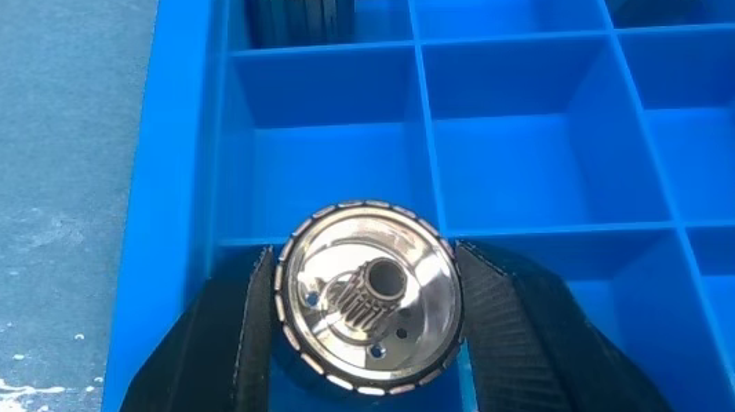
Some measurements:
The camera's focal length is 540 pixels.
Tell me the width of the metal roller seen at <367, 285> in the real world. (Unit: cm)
The true width of the metal roller seen at <367, 285> is 4 centimeters.
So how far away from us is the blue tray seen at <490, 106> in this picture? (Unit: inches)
The estimated depth of the blue tray seen at <490, 106> from the camera is 7 inches.
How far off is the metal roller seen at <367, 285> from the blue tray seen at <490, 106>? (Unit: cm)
distance from the blue tray seen at <490, 106> to the metal roller seen at <367, 285> is roughly 9 centimeters
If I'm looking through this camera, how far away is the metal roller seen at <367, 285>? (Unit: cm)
Looking through the camera, the metal roller seen at <367, 285> is about 10 centimeters away.
